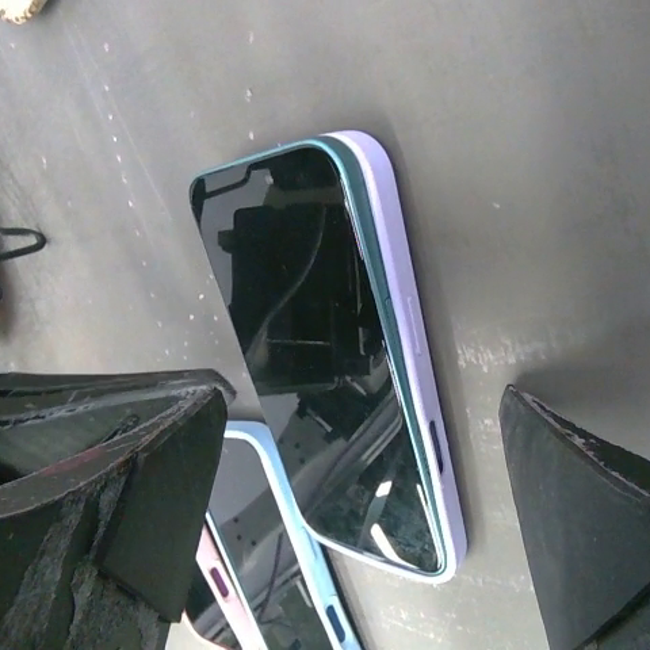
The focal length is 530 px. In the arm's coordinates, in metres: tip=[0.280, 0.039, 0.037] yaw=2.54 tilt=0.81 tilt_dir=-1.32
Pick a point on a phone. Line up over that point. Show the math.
Phone: at (299, 220)
Going straight down, the gripper lands at: (382, 389)
Error right in the picture ≈ -0.026 m
Error up in the picture ≈ 0.047 m
Picture right, in the arm's axes = (cos(yaw), sin(yaw)) = (cos(2.54), sin(2.54)) = (-0.824, 0.566)
Picture up, in the arm's axes = (-sin(yaw), cos(yaw)) = (-0.566, -0.824)
Move = error right × picture right + error up × picture up = -0.026 × (-0.824, 0.566) + 0.047 × (-0.566, -0.824) = (-0.005, -0.053) m
Target = tip + move = (0.280, 0.039) + (-0.005, -0.053) = (0.275, -0.014) m
Length of the move = √((-0.005)² + (-0.053)²) = 0.053 m
Already lined up (within 0.02 m)? 0.053 ≥ 0.02, so no
